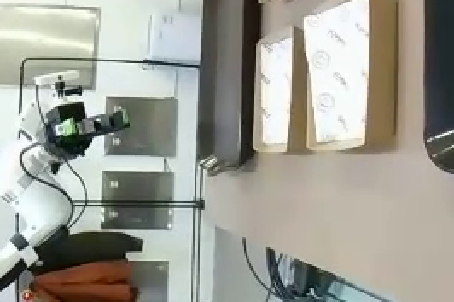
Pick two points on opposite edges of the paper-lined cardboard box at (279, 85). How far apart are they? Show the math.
Actual span ~ 15.5 cm
Edge pixels: (279, 33), (279, 152)
Apparent span = 152 - 33 = 119 px
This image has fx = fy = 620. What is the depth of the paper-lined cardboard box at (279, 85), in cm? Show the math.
Depth = focal length * actual span / apparent span = 620 * 15.5 / 119 = 80.8 cm
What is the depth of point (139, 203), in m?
4.302
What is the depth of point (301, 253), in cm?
73.0
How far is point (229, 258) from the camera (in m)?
4.197
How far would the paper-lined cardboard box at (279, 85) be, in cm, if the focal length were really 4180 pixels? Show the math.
Depth = focal length * actual span / apparent span = 4180 * 15.5 / 119 = 544.5 cm
